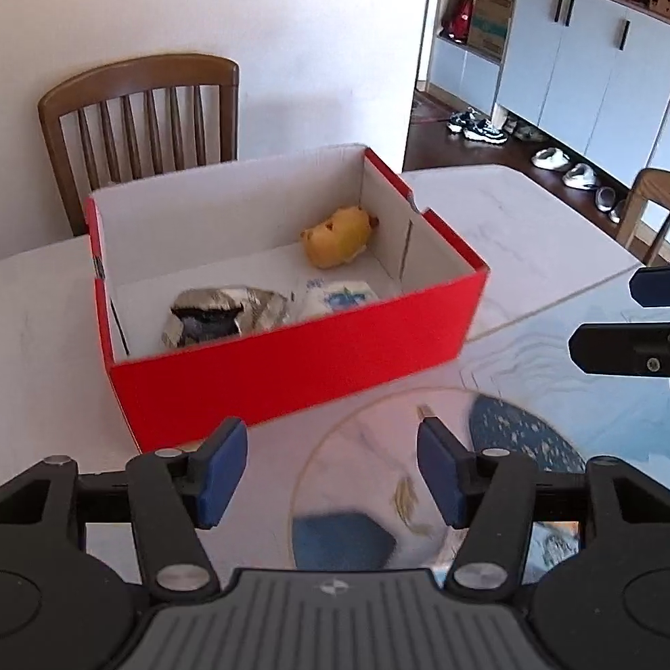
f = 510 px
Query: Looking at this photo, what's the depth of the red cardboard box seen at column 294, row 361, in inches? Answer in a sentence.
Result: The distance from the camera to the red cardboard box seen at column 294, row 361 is 13.1in.
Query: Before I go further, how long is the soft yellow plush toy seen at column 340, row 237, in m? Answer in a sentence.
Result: From one end to the other, the soft yellow plush toy seen at column 340, row 237 is roughly 0.078m.
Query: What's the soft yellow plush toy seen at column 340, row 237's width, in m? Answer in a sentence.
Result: The real-world width of the soft yellow plush toy seen at column 340, row 237 is close to 0.049m.
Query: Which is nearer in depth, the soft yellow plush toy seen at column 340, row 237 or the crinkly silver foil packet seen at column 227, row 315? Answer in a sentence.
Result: Between the crinkly silver foil packet seen at column 227, row 315 and the soft yellow plush toy seen at column 340, row 237, the nearer to the camera turns out to be the crinkly silver foil packet.
